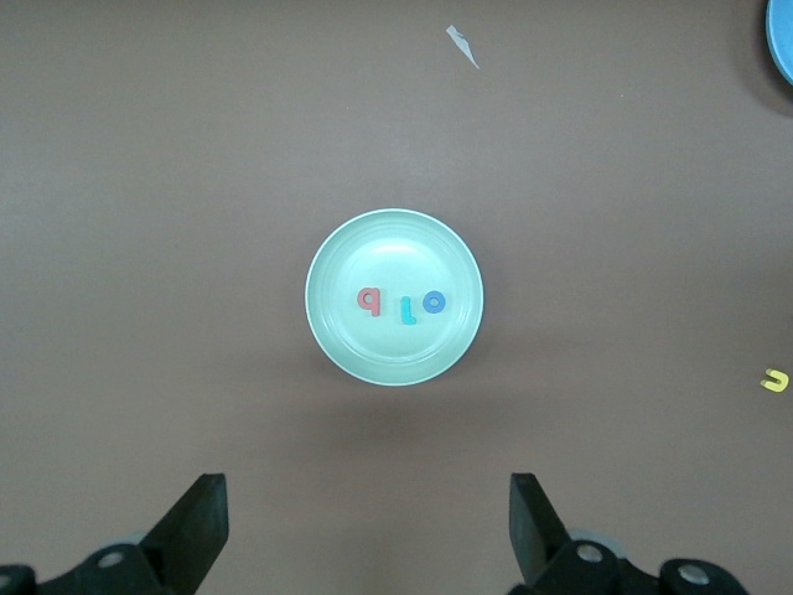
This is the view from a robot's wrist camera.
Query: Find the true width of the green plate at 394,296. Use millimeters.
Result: I'd put it at 196 millimeters.
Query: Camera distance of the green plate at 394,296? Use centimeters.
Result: About 55 centimeters.
